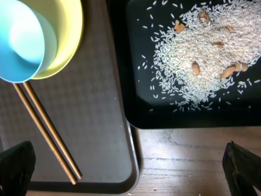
Operator: Where's the blue bowl @ <14, 39> relative to the claw, left or right? Tell me briefly.
Robot: Left, as far as I can tell.
Operator: Should the hand be moved left or right to match up with the black tray @ <134, 101>? Answer in a sentence.
Robot: The answer is right.
Operator: What is the current distance between the fingertips and the chopsticks @ <52, 131>? Tell me briefly.
Robot: Around 28.9 centimetres, I'd say.
Operator: How far forward along the approach axis does the blue bowl @ <14, 39> sit relative to the gripper's fingertips? Tell me briefly.
Robot: 25.9 centimetres ahead.
Operator: How far is the blue bowl @ <14, 39> displaced vertically from the end effector's aim, in the end effector frame? Answer in a sentence.
Robot: Move 1.2 centimetres up.
